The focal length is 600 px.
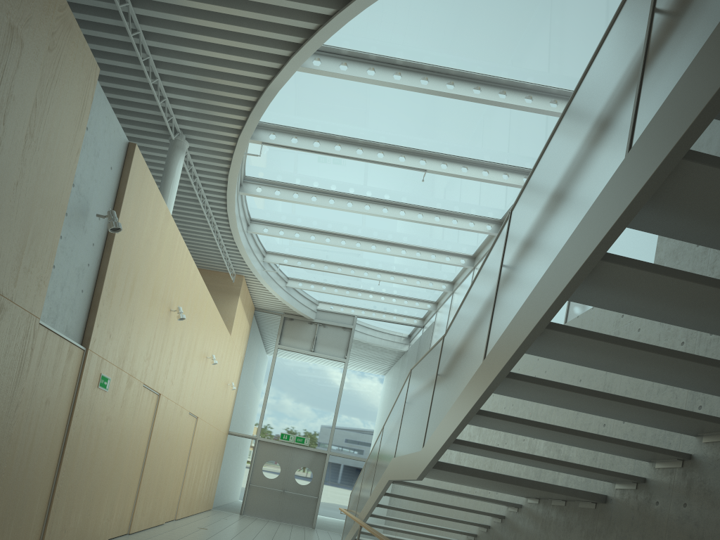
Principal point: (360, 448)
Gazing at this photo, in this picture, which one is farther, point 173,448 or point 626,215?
point 173,448

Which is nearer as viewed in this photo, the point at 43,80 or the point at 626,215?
the point at 626,215

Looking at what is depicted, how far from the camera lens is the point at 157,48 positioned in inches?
243

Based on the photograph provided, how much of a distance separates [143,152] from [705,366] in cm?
806

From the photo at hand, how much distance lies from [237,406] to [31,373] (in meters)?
11.7

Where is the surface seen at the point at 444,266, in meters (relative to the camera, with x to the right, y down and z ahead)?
(1.78, -3.86, 12.68)

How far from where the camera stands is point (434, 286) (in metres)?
13.6

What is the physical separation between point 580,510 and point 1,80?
206 inches

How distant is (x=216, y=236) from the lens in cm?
1090

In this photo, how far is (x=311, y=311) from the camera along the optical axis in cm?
1651

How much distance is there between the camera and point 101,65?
6.54 metres

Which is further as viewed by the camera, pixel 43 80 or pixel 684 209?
pixel 43 80

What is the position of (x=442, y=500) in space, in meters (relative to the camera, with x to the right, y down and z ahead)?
(1.45, 0.92, 10.49)

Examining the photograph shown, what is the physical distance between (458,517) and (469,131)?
538cm

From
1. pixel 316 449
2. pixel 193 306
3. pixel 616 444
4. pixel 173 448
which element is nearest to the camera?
pixel 616 444

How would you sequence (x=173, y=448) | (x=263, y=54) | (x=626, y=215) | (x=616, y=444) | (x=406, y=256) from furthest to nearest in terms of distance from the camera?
(x=406, y=256), (x=173, y=448), (x=263, y=54), (x=616, y=444), (x=626, y=215)

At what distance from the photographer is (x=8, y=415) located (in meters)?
4.43

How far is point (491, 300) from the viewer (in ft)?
12.3

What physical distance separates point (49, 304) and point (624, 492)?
4840 millimetres

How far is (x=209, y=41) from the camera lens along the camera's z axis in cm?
587

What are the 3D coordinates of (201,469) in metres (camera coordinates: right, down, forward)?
(-3.50, 0.45, 13.18)

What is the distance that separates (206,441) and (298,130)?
694 cm

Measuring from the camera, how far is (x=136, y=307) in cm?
675
